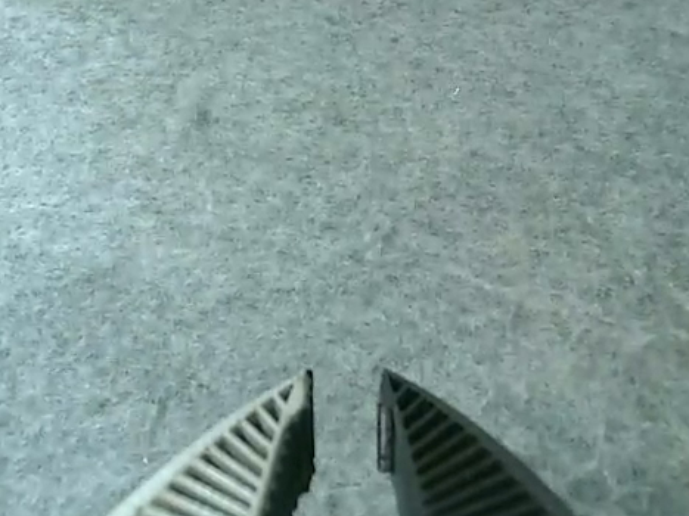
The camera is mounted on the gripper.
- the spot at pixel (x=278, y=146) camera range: 0.241 m
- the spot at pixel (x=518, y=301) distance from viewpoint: 0.218 m
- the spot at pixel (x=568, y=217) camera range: 0.234 m
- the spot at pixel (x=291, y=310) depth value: 0.213 m
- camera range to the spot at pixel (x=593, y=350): 0.212 m
